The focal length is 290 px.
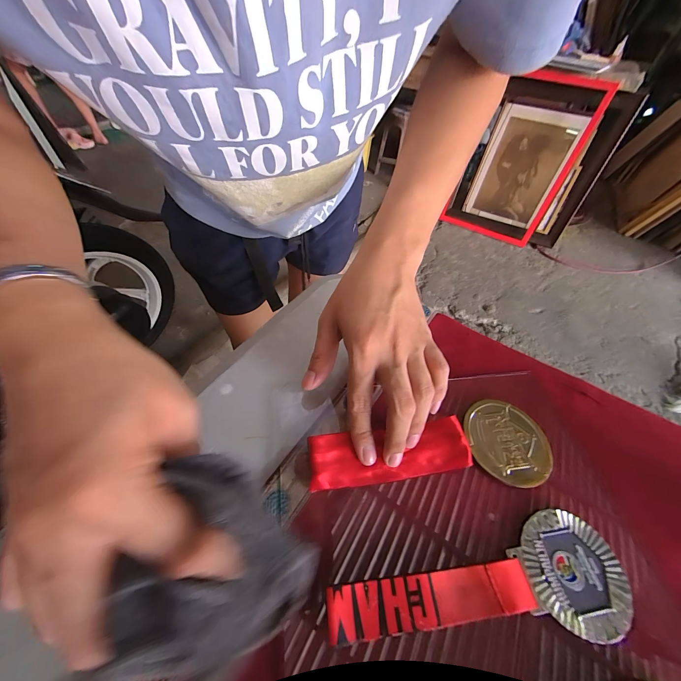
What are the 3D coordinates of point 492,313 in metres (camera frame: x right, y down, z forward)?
(0.729, -0.128, 1.383)

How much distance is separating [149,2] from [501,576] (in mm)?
378

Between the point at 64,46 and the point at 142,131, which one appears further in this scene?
the point at 142,131

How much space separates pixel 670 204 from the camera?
1.847 meters

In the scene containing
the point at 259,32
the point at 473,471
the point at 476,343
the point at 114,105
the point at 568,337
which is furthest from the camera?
the point at 568,337

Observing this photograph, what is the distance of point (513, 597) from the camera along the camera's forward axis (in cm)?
18.1

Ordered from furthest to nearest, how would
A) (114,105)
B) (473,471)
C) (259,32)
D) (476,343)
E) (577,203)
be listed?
1. (577,203)
2. (476,343)
3. (473,471)
4. (114,105)
5. (259,32)

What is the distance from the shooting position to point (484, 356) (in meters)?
0.316

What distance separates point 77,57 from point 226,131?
79 millimetres

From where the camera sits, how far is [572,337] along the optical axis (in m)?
1.408

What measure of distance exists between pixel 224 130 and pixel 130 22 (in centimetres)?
6.5

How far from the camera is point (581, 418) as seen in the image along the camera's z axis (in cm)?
27.3

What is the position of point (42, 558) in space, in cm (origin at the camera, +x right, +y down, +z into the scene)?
(-11.0, 8.0, 10.6)

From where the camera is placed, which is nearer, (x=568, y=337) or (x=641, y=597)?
(x=641, y=597)

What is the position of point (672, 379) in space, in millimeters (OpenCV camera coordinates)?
(1402, 165, 1220)

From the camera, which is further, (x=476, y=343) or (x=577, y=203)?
(x=577, y=203)

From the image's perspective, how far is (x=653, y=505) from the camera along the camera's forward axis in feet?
0.756

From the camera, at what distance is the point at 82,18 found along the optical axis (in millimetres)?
141

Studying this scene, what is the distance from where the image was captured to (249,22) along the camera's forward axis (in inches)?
5.85

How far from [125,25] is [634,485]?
1.499ft

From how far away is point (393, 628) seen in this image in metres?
0.166

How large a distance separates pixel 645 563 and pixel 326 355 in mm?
274

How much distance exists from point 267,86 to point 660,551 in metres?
0.422
